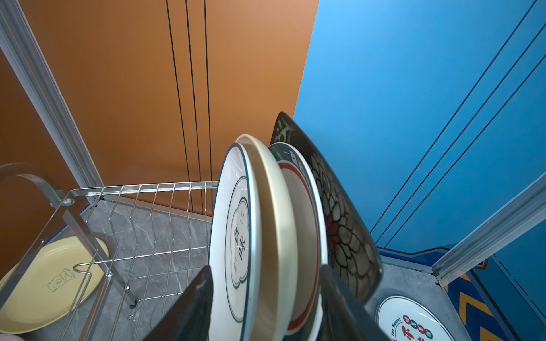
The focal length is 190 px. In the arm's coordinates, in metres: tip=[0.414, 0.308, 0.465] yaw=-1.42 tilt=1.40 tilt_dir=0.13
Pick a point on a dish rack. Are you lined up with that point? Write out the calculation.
Dish rack: pixel (141, 187)
Where the gripper would land if lowered straight down: (258, 299)
Error right in the image ≈ -0.171 m
Error up in the image ≈ 0.170 m
Image right, in the arm's axes = (cos(yaw), sin(yaw)) = (cos(-1.42), sin(-1.42)) = (0.150, -0.989)
Image up, in the arm's axes = (-sin(yaw), cos(yaw)) = (0.989, 0.150)
Move = error right × image right + error up × image up = -0.171 × (0.150, -0.989) + 0.170 × (0.989, 0.150) = (0.142, 0.195) m
Target = tip + move = (0.414, 0.308) + (0.142, 0.195) = (0.556, 0.503) m
Length of the move = √(0.142² + 0.195²) = 0.241 m
Lined up (within 0.02 m)? 0.241 ≥ 0.02, so no
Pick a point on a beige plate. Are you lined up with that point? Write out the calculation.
Beige plate: pixel (274, 222)
Where the gripper would land if lowered straight down: (258, 299)
Error right in the image ≈ 0.007 m
Error up in the image ≈ 0.033 m
Image right, in the arm's axes = (cos(yaw), sin(yaw)) = (cos(-1.42), sin(-1.42)) = (0.150, -0.989)
Image up, in the arm's axes = (-sin(yaw), cos(yaw)) = (0.989, 0.150)
Move = error right × image right + error up × image up = 0.007 × (0.150, -0.989) + 0.033 × (0.989, 0.150) = (0.034, -0.002) m
Target = tip + move = (0.414, 0.308) + (0.034, -0.002) = (0.448, 0.306) m
Length of the move = √(0.034² + (-0.002)²) = 0.034 m
Lined up (within 0.02 m)? 0.034 ≥ 0.02, so no
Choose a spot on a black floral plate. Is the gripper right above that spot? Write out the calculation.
Black floral plate: pixel (342, 224)
Where the gripper would land if lowered straight down: (258, 299)
Error right in the image ≈ 0.059 m
Error up in the image ≈ 0.043 m
Image right, in the arm's axes = (cos(yaw), sin(yaw)) = (cos(-1.42), sin(-1.42)) = (0.150, -0.989)
Image up, in the arm's axes = (-sin(yaw), cos(yaw)) = (0.989, 0.150)
Move = error right × image right + error up × image up = 0.059 × (0.150, -0.989) + 0.043 × (0.989, 0.150) = (0.051, -0.052) m
Target = tip + move = (0.414, 0.308) + (0.051, -0.052) = (0.465, 0.256) m
Length of the move = √(0.051² + (-0.052)²) = 0.073 m
Lined up (within 0.02 m)? 0.073 ≥ 0.02, so no
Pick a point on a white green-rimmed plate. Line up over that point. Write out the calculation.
White green-rimmed plate: pixel (236, 236)
Where the gripper would land if lowered straight down: (258, 299)
Error right in the image ≈ -0.020 m
Error up in the image ≈ 0.074 m
Image right, in the arm's axes = (cos(yaw), sin(yaw)) = (cos(-1.42), sin(-1.42)) = (0.150, -0.989)
Image up, in the arm's axes = (-sin(yaw), cos(yaw)) = (0.989, 0.150)
Move = error right × image right + error up × image up = -0.020 × (0.150, -0.989) + 0.074 × (0.989, 0.150) = (0.070, 0.031) m
Target = tip + move = (0.414, 0.308) + (0.070, 0.031) = (0.484, 0.339) m
Length of the move = √(0.070² + 0.031²) = 0.077 m
Lined up before moving (within 0.02 m)? 0.077 ≥ 0.02, so no
